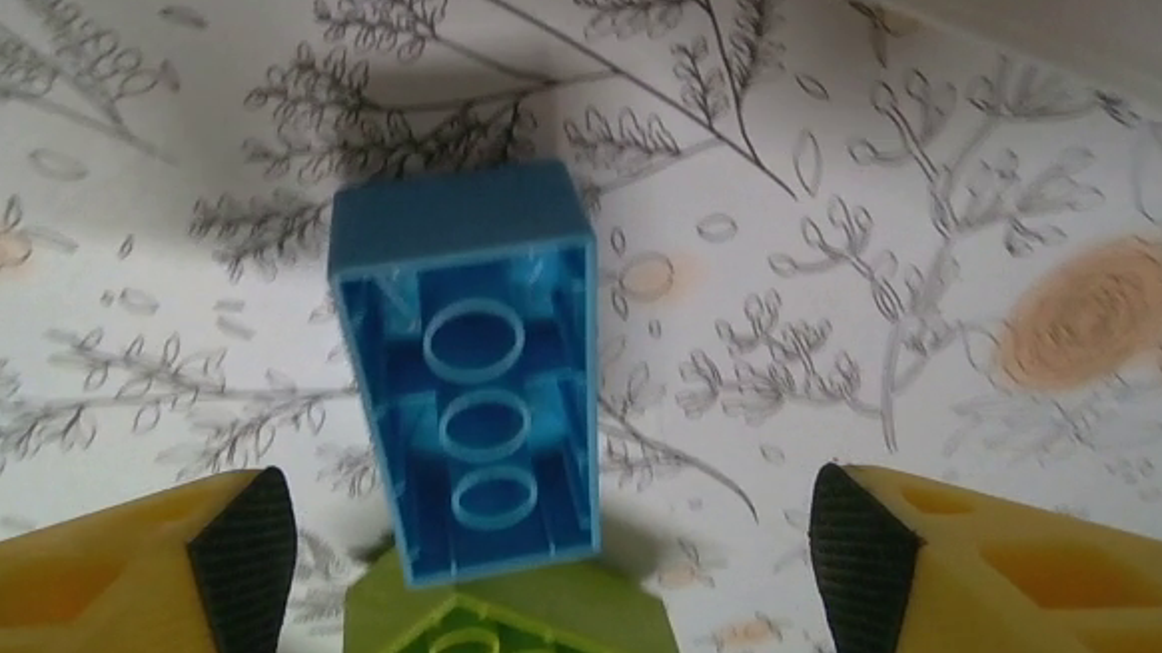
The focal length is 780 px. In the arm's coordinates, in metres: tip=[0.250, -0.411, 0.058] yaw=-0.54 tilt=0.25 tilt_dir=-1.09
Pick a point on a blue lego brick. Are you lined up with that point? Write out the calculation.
Blue lego brick: pixel (454, 256)
Going straight down, the gripper lands at: (522, 393)
Gap right in the picture ≈ -0.008 m
Gap up in the picture ≈ 0.027 m
Picture right, in the arm's axes = (cos(yaw), sin(yaw)) = (cos(-0.54), sin(-0.54)) = (0.858, -0.514)
Picture up, in the arm's axes = (-sin(yaw), cos(yaw)) = (0.514, 0.858)
Move = gap right * picture right + gap up * picture up = -0.008 * (0.858, -0.514) + 0.027 * (0.514, 0.858) = (0.007, 0.027) m
Target = tip + move = (0.250, -0.411) + (0.007, 0.027) = (0.257, -0.384) m
Length of the move = sqrt(0.007^2 + 0.027^2) = 0.028 m
Lined up (within 0.02 m)? 0.028 >= 0.02, so no
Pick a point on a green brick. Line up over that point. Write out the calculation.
Green brick: pixel (568, 628)
Going straight down, the gripper lands at: (522, 393)
Gap right in the picture ≈ 0.007 m
Gap up in the picture ≈ -0.060 m
Picture right, in the arm's axes = (cos(yaw), sin(yaw)) = (cos(-0.54), sin(-0.54)) = (0.858, -0.514)
Picture up, in the arm's axes = (-sin(yaw), cos(yaw)) = (0.514, 0.858)
Move = gap right * picture right + gap up * picture up = 0.007 * (0.858, -0.514) + (-0.060) * (0.514, 0.858) = (-0.025, -0.055) m
Target = tip + move = (0.250, -0.411) + (-0.025, -0.055) = (0.225, -0.466) m
Length of the move = sqrt((-0.025)^2 + (-0.055)^2) = 0.060 m
Lined up before moving (within 0.02 m)? 0.060 >= 0.02, so no
